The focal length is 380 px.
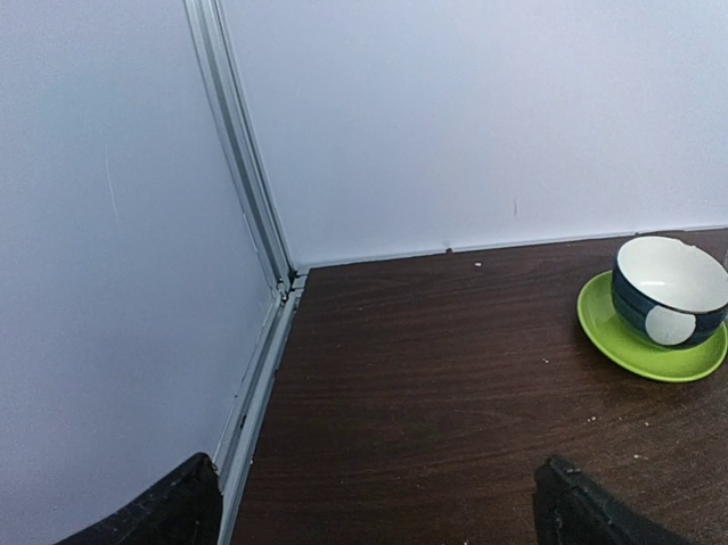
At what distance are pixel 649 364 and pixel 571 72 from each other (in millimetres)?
323

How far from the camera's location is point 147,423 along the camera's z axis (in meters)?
0.222

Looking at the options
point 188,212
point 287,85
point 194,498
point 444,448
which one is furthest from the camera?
point 287,85

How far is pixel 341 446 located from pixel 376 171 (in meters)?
0.307

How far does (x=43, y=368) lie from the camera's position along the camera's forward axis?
150mm

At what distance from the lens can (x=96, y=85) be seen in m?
0.200

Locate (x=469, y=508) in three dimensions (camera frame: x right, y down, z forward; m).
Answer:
(0.065, 0.145, 0.200)

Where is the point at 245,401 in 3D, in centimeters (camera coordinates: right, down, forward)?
(-10.8, 11.6, 32.4)

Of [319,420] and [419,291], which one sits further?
[419,291]

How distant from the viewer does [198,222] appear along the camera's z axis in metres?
0.334

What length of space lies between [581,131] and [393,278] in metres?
0.290

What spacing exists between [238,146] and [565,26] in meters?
0.396

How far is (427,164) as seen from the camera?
1.414 ft

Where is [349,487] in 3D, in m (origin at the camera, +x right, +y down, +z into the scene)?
(-0.011, 0.143, 0.229)

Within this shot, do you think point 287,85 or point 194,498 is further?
point 287,85

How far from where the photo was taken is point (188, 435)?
262 mm

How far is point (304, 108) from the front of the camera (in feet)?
1.330

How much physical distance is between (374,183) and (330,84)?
12.8cm

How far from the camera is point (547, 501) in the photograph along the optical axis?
80 mm

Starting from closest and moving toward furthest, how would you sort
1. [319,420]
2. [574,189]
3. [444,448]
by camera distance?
1. [444,448]
2. [319,420]
3. [574,189]

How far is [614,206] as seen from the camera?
430 mm

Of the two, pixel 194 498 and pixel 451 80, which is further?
pixel 451 80

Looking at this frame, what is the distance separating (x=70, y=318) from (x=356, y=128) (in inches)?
13.52
